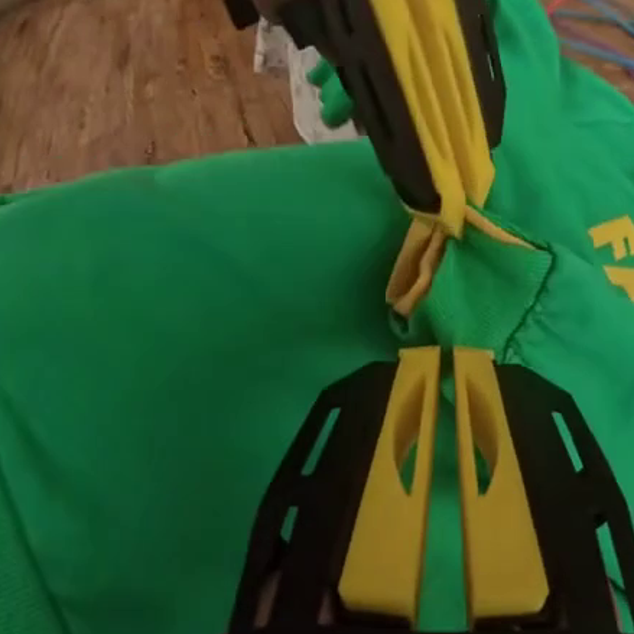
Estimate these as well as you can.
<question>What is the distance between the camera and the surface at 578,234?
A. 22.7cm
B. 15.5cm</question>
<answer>A.</answer>
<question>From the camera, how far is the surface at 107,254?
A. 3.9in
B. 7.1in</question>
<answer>B.</answer>
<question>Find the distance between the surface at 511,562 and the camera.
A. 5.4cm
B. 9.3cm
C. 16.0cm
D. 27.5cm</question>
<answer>A.</answer>
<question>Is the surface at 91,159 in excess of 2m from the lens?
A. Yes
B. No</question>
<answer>B.</answer>
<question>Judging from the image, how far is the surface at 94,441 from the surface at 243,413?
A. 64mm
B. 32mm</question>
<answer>A.</answer>
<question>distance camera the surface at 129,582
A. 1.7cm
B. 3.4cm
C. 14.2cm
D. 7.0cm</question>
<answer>C.</answer>
